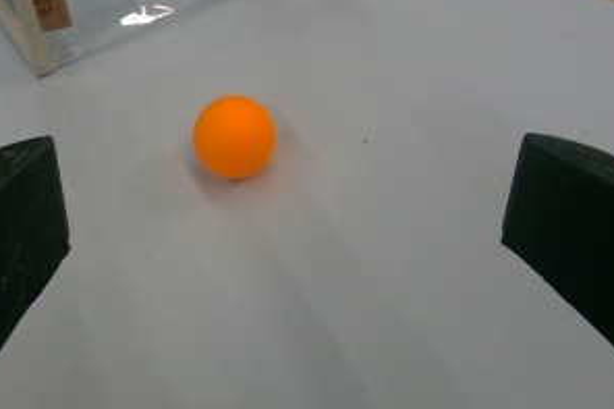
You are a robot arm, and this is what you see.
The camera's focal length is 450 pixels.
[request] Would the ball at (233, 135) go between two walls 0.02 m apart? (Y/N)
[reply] N
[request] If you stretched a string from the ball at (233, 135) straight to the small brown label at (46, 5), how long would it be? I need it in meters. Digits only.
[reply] 0.142
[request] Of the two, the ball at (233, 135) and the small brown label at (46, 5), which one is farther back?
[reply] small brown label
